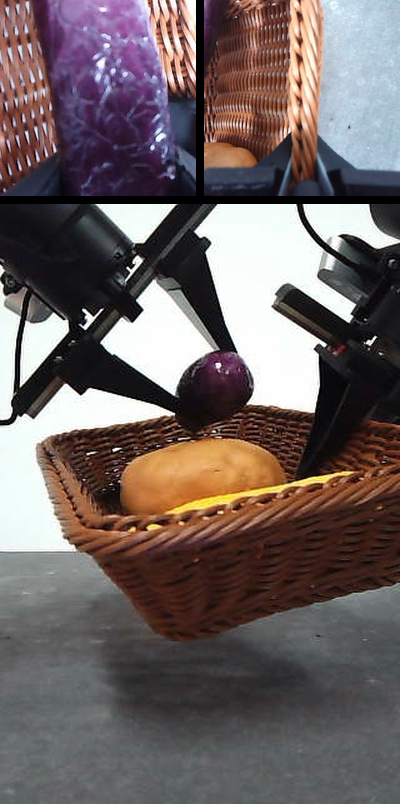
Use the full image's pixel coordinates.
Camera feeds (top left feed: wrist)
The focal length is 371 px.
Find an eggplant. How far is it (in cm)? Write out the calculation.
Position in the image: (103, 100)
Edge pixels: (53, 91), (162, 73)
Apparent size = √((162 - 53)² + (91 - 73)²) = 110 px
Real size ≈ 2.8 cm
Depth = focal length × real size / apparent size = 371 × 2.8 / 110 = 9.4 cm
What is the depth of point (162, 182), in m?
0.094
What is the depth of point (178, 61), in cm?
22.5
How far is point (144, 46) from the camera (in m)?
0.093
